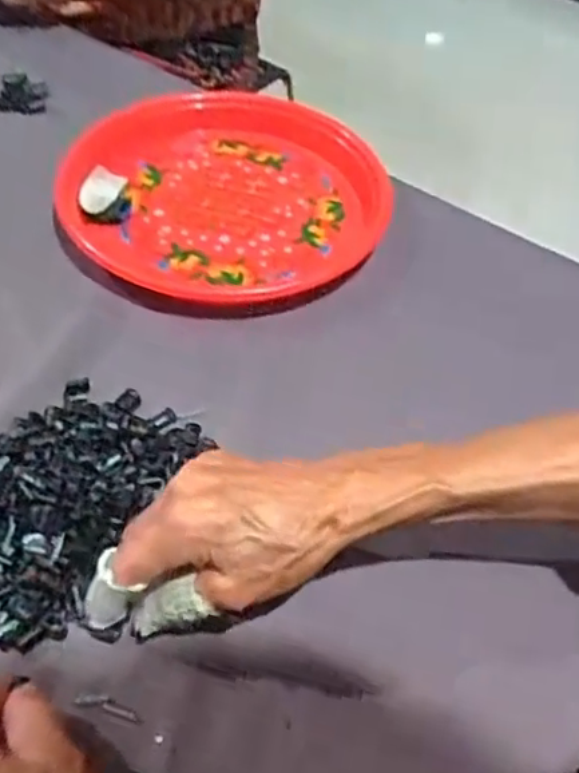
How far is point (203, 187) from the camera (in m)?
0.571
